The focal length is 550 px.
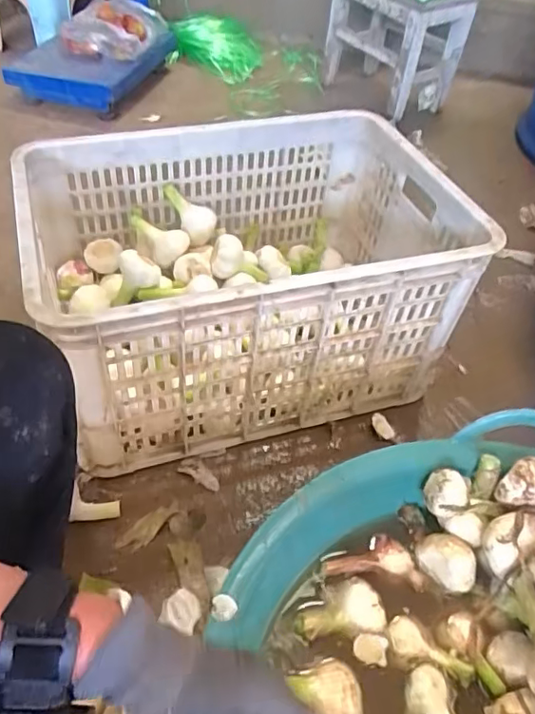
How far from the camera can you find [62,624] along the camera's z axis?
262mm

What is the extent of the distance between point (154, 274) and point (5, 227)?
1.542 ft

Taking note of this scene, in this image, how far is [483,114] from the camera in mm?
1625

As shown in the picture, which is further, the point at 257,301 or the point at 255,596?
the point at 257,301

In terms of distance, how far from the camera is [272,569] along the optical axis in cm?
50.3

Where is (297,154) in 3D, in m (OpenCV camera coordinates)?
(0.046, -0.310, 0.835)

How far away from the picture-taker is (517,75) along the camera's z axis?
5.603 ft

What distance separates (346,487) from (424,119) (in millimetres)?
1350

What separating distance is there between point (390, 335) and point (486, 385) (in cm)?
27.2

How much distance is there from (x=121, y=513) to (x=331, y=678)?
0.320 m

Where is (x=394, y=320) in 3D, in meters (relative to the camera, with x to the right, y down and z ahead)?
(0.155, -0.044, 0.680)

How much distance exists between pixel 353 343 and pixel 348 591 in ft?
0.936

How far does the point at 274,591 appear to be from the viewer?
0.502 m

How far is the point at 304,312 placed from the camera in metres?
0.601

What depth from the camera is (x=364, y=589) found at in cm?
53.0

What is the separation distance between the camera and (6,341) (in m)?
0.361

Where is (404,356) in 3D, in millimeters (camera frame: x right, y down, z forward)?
(182, -2, 744)

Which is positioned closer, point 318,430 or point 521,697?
point 521,697

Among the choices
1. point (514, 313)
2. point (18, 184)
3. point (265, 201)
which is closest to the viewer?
point (18, 184)

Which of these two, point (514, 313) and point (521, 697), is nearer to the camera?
point (521, 697)

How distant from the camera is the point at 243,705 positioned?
10.69 inches

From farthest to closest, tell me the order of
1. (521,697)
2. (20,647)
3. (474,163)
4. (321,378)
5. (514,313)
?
(474,163)
(514,313)
(321,378)
(521,697)
(20,647)

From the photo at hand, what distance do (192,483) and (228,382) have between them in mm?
148
